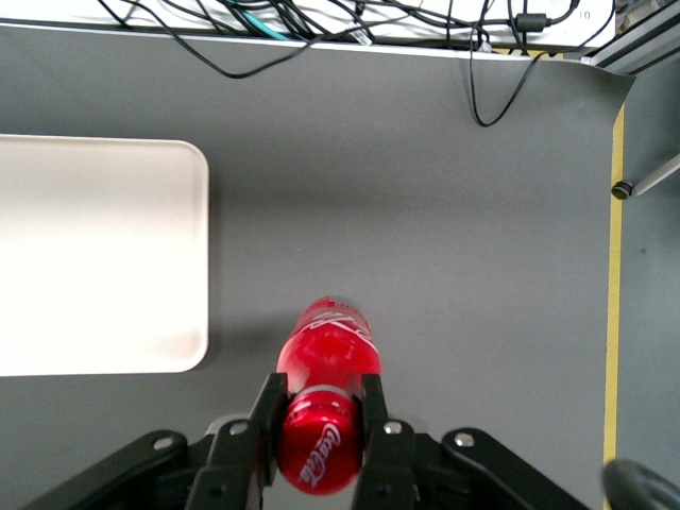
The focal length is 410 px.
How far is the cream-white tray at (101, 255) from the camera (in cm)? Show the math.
Real span: about 26.8 cm
Edge pixels: (104, 138), (104, 373)
Span in pixels = 373 - 138 = 235 px
Depth = focal length * real span / span in pixels = 410 * 26.8 / 235 = 46.8 cm
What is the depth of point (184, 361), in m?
0.47
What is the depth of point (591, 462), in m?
0.53
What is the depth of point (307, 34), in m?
0.49
